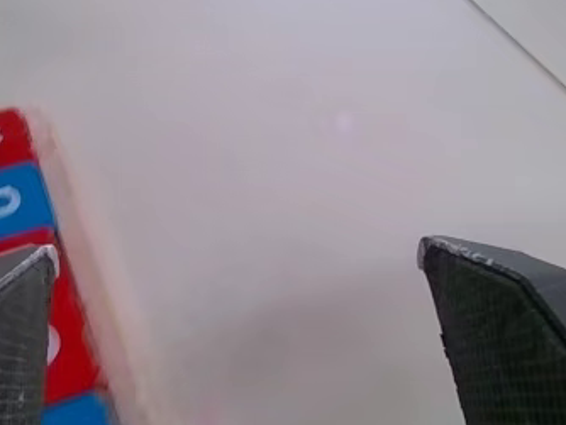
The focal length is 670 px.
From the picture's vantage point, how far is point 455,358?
3.85 inches

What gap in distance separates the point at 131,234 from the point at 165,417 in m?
0.069

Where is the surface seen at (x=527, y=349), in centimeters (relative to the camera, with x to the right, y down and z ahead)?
(2.7, 1.5, 7.8)

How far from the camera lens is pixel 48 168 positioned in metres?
0.244

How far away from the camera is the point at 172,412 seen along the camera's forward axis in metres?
0.192

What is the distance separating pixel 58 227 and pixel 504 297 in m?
0.175

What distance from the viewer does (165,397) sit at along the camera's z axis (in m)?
0.195

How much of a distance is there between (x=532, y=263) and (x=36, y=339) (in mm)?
65

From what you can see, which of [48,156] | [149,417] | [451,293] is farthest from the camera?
[48,156]

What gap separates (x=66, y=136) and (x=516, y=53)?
19.6cm

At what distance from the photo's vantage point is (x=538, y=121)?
0.281 m

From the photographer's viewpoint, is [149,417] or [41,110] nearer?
[149,417]

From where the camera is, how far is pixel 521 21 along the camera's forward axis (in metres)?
0.325

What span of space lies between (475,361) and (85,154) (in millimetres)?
196

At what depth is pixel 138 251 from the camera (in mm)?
228

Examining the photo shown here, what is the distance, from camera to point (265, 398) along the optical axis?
19.8 cm

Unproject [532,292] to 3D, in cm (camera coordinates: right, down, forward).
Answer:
(2.8, 0.9, 8.0)

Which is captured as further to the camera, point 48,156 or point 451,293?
point 48,156

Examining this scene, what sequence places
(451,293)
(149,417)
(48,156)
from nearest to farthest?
1. (451,293)
2. (149,417)
3. (48,156)

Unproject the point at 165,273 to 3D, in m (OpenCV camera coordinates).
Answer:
(-0.040, 0.021, 0.223)

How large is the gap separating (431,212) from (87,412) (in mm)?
136

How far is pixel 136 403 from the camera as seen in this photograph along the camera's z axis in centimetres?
19.1
